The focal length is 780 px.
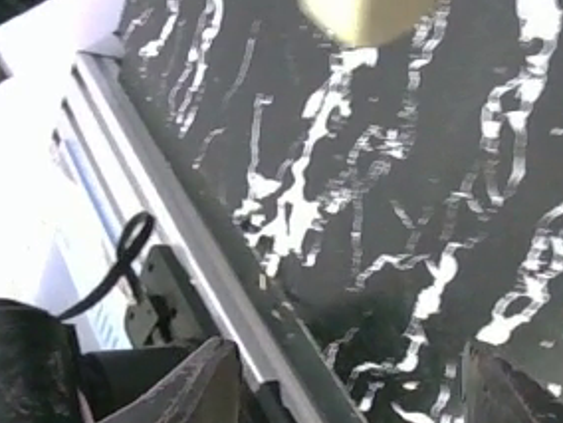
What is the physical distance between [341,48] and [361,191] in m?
0.07

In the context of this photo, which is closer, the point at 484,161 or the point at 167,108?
the point at 484,161

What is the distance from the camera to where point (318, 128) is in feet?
1.19

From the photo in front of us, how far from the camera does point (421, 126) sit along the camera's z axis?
30.7 centimetres

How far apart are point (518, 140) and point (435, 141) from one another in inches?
1.60

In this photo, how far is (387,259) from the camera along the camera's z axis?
1.046ft

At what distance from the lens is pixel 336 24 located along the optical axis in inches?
6.34

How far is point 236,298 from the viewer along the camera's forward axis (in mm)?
417

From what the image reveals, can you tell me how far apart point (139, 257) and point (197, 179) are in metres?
0.07

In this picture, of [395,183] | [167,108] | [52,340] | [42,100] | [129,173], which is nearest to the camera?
[395,183]

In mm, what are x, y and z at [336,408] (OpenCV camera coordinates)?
(25, 89, 348)

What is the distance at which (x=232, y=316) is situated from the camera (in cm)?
41.1

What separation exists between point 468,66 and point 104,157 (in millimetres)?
338

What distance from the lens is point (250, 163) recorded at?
409 mm

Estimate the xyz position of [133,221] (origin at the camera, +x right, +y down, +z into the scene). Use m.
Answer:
(-0.086, 0.006, 0.469)

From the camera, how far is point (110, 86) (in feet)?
1.91

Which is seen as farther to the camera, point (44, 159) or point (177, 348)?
point (44, 159)

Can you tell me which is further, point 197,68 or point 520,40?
point 197,68

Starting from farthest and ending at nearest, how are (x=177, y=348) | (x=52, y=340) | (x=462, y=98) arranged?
(x=177, y=348) → (x=52, y=340) → (x=462, y=98)

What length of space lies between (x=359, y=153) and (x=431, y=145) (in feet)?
0.14

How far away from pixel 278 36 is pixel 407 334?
170 mm

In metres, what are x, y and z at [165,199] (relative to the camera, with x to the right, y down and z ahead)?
(-0.069, -0.007, 0.479)

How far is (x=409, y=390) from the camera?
0.993ft
